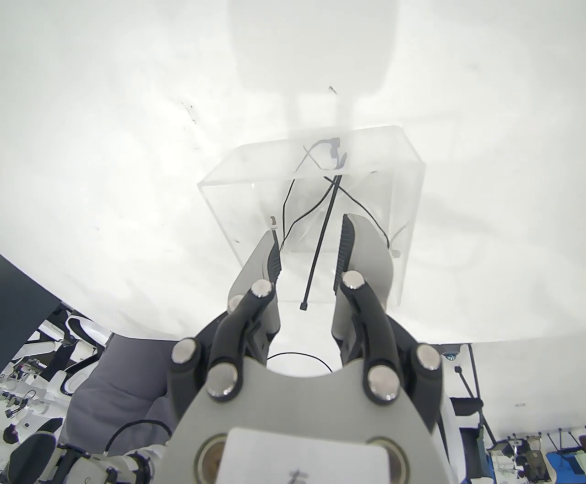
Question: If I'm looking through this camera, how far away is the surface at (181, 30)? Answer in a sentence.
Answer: The estimated depth of the surface at (181, 30) from the camera is 3.6 inches.

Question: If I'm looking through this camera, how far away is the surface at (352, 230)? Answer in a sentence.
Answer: The image puts the surface at (352, 230) at a depth of 4.3 inches.

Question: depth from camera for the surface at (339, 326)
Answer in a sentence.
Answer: Looking through the camera, the surface at (339, 326) is about 3.4 inches away.

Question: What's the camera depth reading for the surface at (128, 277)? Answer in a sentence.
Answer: The surface at (128, 277) appears at a camera distance of 9.9 inches.

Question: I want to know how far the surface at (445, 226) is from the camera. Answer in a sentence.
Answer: As far as I can tell, the surface at (445, 226) is 5.5 inches from the camera.

